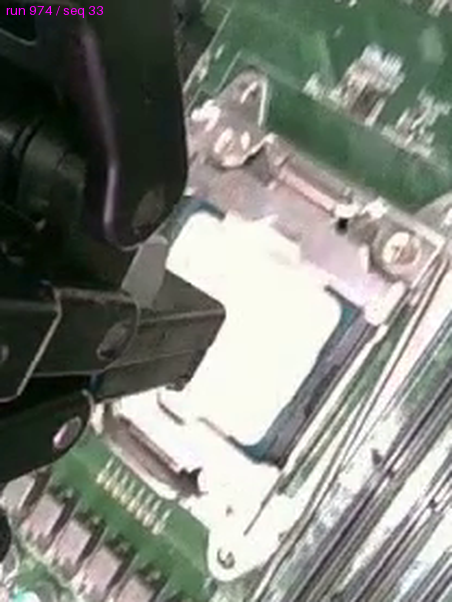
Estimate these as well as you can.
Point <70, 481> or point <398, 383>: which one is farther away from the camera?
Point <70, 481>.
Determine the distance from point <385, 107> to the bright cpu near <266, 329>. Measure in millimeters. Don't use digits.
Fifty-six millimetres.
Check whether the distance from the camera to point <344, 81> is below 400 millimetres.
Yes.
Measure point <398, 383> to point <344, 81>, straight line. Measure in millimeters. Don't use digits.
Sixty-eight millimetres.
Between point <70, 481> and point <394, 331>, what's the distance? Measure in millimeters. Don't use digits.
Ninety-five millimetres.
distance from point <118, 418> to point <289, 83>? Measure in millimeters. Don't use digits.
Ninety-two millimetres.
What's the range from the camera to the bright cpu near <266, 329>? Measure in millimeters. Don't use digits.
One hundred ninety-six millimetres.
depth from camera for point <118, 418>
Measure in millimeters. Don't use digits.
Two hundred seventeen millimetres.
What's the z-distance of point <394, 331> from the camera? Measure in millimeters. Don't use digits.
One hundred eighty-nine millimetres.
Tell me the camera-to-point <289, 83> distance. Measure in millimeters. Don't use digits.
Two hundred two millimetres.
